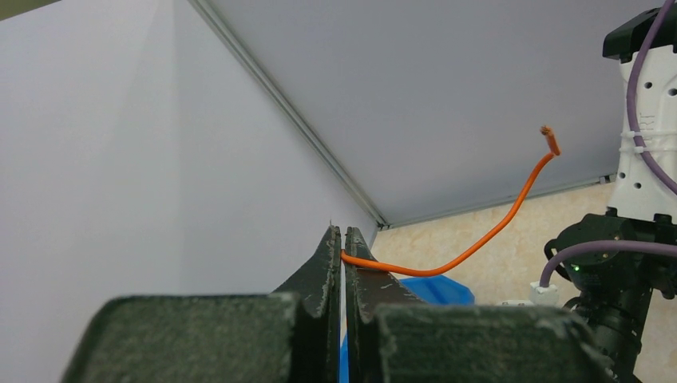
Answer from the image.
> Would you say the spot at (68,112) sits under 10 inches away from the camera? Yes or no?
No.
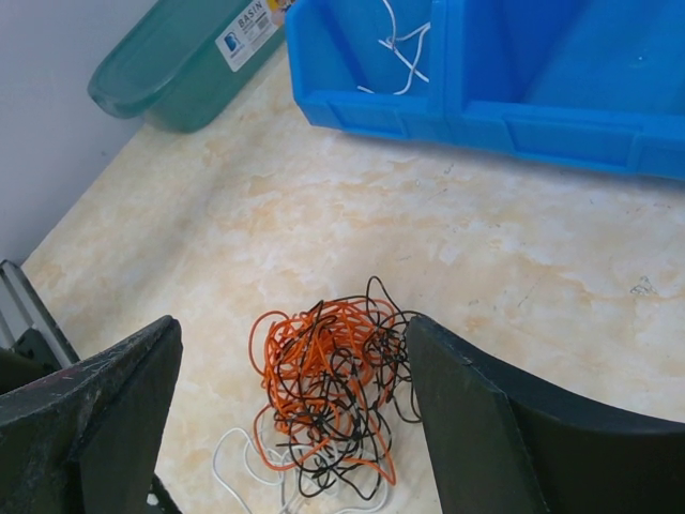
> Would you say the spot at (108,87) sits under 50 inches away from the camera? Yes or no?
Yes.
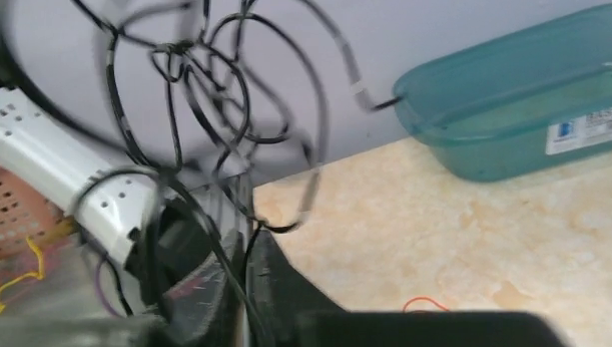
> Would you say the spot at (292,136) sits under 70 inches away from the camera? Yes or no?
Yes.
